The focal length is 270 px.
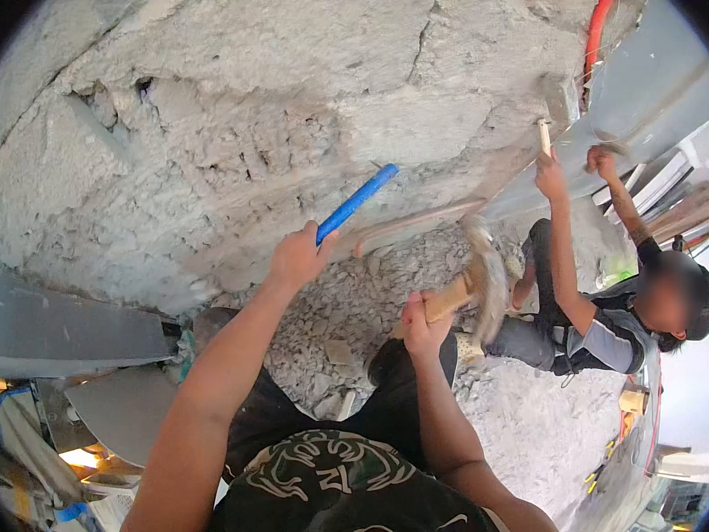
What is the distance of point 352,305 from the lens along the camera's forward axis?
1.079 m

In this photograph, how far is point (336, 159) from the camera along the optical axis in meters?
0.514

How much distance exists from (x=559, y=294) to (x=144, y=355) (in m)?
1.342

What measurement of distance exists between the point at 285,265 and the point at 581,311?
71.1 centimetres

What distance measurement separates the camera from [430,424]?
37.4 cm

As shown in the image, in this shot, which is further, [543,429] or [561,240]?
[543,429]

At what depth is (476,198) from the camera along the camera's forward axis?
3.269 feet

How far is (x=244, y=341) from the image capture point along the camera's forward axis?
0.348 m

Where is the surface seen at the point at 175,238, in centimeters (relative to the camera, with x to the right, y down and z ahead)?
(-41.7, -7.1, 53.5)

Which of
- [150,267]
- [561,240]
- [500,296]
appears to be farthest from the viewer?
[150,267]

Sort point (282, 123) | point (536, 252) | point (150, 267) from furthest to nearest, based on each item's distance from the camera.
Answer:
point (536, 252) > point (150, 267) > point (282, 123)

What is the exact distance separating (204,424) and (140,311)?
781 millimetres

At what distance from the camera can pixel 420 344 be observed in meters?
0.380

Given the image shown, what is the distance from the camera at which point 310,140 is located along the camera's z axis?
1.448 feet

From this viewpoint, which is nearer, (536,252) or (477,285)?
(477,285)

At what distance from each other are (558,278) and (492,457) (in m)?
1.105

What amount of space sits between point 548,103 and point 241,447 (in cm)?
86.8

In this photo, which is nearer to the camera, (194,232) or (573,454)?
(194,232)

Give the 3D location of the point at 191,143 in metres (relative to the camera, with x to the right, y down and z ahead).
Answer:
(-0.242, -0.186, 0.323)

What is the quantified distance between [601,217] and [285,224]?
238.1 cm

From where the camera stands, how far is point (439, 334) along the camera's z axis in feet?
1.271

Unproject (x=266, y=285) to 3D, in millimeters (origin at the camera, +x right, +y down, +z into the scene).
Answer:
(-138, 30, 410)

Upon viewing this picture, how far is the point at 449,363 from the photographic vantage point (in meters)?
0.556
